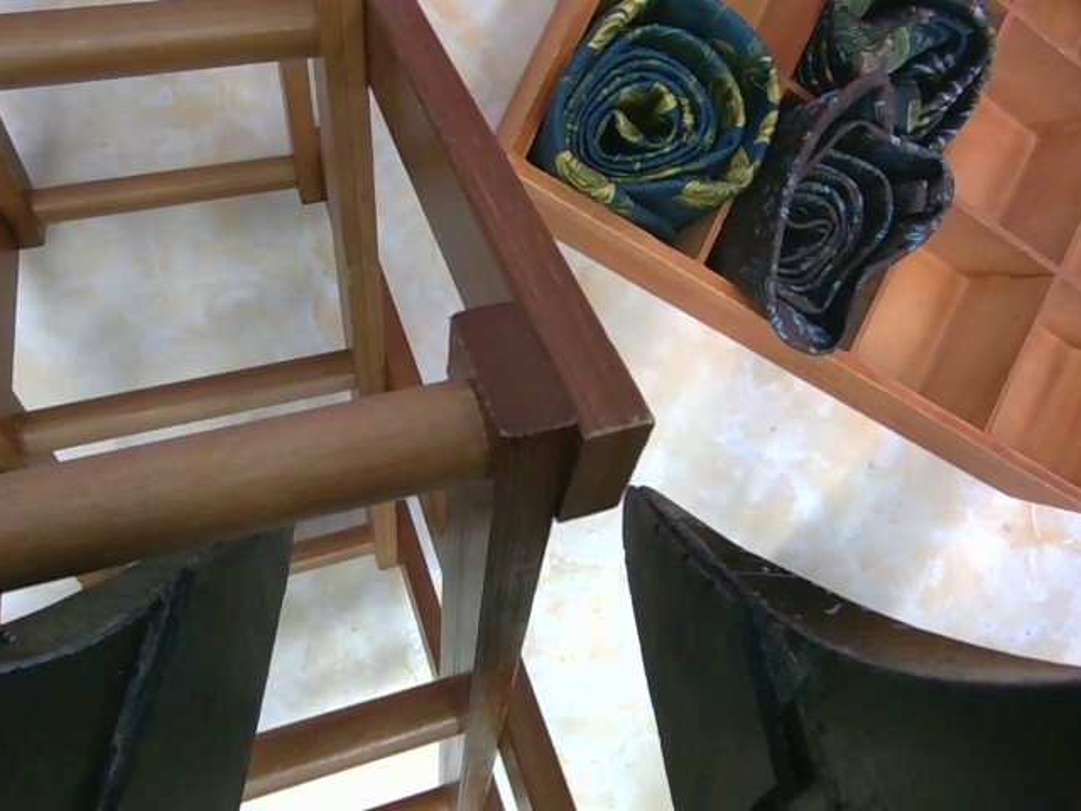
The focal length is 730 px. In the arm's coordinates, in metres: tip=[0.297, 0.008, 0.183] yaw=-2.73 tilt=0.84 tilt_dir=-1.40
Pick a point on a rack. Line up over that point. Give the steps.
Rack: pixel (509, 443)
Spot straight below the gripper: (454, 500)
Error right in the image ≈ -0.012 m (measured in the arm's xy plane; from this camera angle, the point appears right of the landing spot)
Error up in the image ≈ 0.020 m
Image right, in the arm's axes = (cos(yaw), sin(yaw)) = (cos(-2.73), sin(-2.73)) = (-0.916, -0.400)
Image up, in the arm's axes = (-sin(yaw), cos(yaw)) = (0.400, -0.916)
Move = error right × image right + error up × image up = -0.012 × (-0.916, -0.400) + 0.020 × (0.400, -0.916) = (0.019, -0.014) m
Target = tip + move = (0.297, 0.008) + (0.019, -0.014) = (0.316, -0.006) m
Distance to move = √(0.019² + (-0.014)²) = 0.024 m
Lined up before moving (within 0.02 m)? 0.024 ≥ 0.02, so no
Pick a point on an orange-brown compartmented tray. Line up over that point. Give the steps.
Orange-brown compartmented tray: pixel (1002, 359)
Spot straight below the gripper: (454, 500)
Error right in the image ≈ 0.307 m
Error up in the image ≈ 0.029 m
Image right, in the arm's axes = (cos(yaw), sin(yaw)) = (cos(-2.73), sin(-2.73)) = (-0.916, -0.400)
Image up, in the arm's axes = (-sin(yaw), cos(yaw)) = (0.400, -0.916)
Move = error right × image right + error up × image up = 0.307 × (-0.916, -0.400) + 0.029 × (0.400, -0.916) = (-0.270, -0.149) m
Target = tip + move = (0.297, 0.008) + (-0.270, -0.149) = (0.027, -0.141) m
Distance to move = √((-0.270)² + (-0.149)²) = 0.308 m
Lined up before moving (within 0.02 m)? 0.308 ≥ 0.02, so no
